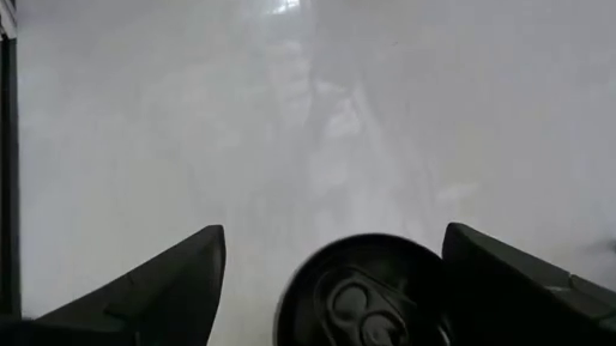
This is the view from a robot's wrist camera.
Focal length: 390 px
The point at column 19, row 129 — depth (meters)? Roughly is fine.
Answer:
Looking through the camera, the point at column 19, row 129 is about 0.30m away.
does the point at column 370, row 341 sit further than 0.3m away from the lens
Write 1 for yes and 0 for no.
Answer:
0
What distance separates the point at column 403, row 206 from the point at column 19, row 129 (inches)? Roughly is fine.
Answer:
Measured in 3D, the distance from the point at column 403, row 206 to the point at column 19, row 129 is 12in.
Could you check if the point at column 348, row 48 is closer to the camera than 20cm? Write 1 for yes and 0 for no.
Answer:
0
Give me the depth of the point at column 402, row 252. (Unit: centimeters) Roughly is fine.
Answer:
The camera is separated from the point at column 402, row 252 by 12cm.
